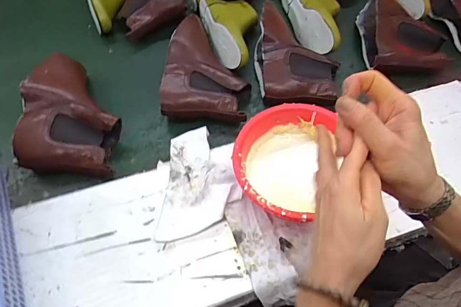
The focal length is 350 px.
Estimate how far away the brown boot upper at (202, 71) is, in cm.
70.8
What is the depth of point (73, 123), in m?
0.61
